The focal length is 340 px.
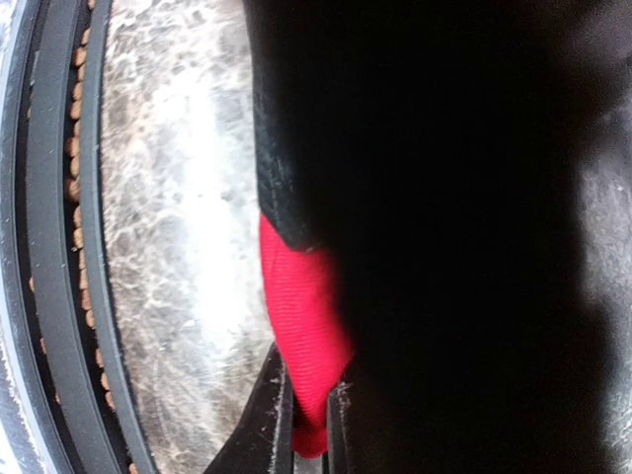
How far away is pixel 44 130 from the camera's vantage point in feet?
0.334

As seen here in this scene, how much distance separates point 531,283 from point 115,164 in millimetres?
148

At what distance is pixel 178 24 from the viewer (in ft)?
0.331

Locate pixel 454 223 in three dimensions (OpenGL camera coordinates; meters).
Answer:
(0.044, 0.004, -0.095)

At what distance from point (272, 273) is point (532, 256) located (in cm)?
8.8

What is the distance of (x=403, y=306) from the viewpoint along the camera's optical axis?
3.70 inches

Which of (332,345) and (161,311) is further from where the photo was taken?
(161,311)

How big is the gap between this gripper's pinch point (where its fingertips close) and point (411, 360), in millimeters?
35

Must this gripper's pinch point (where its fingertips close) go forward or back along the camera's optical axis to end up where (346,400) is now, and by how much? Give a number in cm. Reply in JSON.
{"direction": "back", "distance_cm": 2.5}

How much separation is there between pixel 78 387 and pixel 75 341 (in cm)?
1.9

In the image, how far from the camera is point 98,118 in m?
0.101

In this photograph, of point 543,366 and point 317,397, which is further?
point 543,366

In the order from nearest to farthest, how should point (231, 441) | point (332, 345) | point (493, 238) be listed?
point (231, 441)
point (332, 345)
point (493, 238)

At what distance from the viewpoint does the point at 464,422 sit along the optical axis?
0.098 meters

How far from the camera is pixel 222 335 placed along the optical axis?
10.0 centimetres

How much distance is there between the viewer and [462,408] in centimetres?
9.8

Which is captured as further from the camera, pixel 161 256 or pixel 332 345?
pixel 161 256

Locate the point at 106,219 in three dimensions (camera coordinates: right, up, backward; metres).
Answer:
(-0.068, 0.006, -0.101)

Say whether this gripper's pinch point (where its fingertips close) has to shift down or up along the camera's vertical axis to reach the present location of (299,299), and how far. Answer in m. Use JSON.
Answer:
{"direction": "up", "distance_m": 0.018}

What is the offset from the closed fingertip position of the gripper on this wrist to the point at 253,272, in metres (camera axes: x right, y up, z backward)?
(-0.017, 0.020, -0.019)

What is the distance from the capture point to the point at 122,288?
0.101 m

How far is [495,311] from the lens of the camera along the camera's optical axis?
3.82 inches

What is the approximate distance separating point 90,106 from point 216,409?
0.117 metres

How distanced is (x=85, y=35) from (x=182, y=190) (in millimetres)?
91

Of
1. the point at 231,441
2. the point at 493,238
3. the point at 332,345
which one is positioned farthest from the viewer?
the point at 493,238

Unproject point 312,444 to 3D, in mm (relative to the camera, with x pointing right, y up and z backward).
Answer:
(1, -48, -69)

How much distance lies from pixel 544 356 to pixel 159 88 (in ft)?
0.547
